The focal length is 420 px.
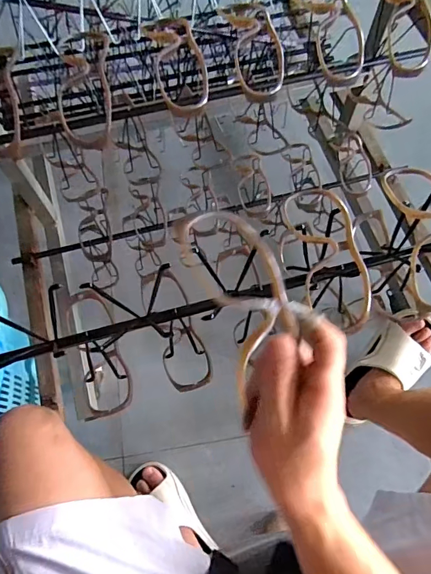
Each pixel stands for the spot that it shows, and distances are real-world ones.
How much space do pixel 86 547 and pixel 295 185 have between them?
1.956 ft

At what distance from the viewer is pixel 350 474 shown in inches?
29.42

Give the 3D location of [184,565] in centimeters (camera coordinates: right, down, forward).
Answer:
(-3.2, 28.9, 43.2)

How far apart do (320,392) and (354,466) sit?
58.2 centimetres

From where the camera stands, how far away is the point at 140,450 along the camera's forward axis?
753 mm

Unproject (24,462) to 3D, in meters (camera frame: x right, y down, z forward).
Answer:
(-0.186, 0.171, 0.406)

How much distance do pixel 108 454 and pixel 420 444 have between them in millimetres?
499

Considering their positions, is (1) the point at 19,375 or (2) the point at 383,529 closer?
(2) the point at 383,529

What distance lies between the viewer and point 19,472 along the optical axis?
400 mm

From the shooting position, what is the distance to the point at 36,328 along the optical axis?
64.4cm

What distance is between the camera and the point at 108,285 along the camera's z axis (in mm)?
765

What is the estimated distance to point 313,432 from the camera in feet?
0.842

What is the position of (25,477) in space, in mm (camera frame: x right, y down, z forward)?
(-182, 183, 399)

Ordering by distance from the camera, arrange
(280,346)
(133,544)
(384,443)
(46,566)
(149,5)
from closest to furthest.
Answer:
1. (280,346)
2. (46,566)
3. (133,544)
4. (149,5)
5. (384,443)

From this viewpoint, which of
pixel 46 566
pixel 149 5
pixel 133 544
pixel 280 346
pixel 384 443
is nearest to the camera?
pixel 280 346

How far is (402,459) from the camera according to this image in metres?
0.731

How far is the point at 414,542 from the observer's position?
1.252ft

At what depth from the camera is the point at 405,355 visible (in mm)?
716

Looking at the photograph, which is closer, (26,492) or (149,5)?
(26,492)

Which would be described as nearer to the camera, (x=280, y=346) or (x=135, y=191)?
(x=280, y=346)

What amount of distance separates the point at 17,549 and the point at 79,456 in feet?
0.309

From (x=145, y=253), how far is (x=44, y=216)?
205mm

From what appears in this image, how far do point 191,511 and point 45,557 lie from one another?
356 mm
